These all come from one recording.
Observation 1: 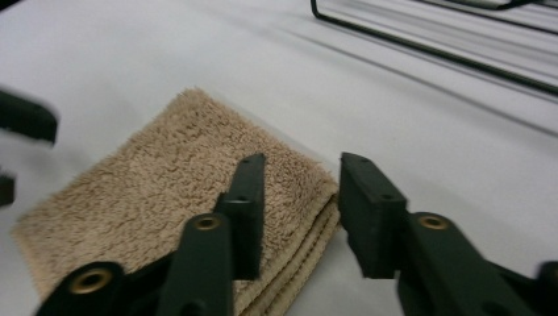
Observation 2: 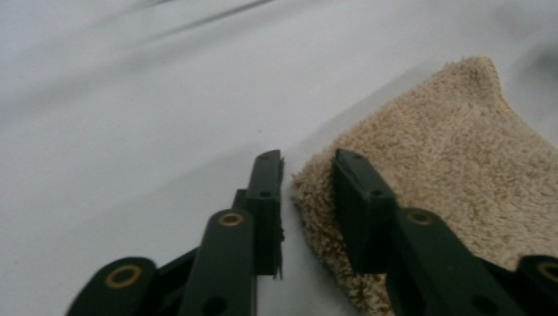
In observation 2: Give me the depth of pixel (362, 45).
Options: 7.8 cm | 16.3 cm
16.3 cm
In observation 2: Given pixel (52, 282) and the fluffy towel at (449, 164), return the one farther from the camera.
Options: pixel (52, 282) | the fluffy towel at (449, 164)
the fluffy towel at (449, 164)
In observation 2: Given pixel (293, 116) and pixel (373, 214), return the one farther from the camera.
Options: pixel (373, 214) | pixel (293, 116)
pixel (293, 116)
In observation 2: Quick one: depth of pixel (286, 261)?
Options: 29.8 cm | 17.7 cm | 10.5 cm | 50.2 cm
10.5 cm
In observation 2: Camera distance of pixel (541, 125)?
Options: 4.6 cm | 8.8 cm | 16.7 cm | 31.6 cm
16.7 cm
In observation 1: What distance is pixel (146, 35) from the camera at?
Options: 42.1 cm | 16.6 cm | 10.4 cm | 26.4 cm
26.4 cm
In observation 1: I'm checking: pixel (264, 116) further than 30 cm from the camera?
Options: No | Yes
No
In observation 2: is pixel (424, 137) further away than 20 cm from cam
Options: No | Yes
No
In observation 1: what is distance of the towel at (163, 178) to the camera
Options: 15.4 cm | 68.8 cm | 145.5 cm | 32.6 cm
15.4 cm
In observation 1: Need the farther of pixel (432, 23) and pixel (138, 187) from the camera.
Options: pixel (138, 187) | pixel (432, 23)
pixel (432, 23)
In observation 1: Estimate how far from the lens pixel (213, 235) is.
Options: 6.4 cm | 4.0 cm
6.4 cm
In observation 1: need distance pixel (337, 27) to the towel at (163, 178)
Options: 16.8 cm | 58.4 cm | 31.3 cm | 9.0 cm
16.8 cm
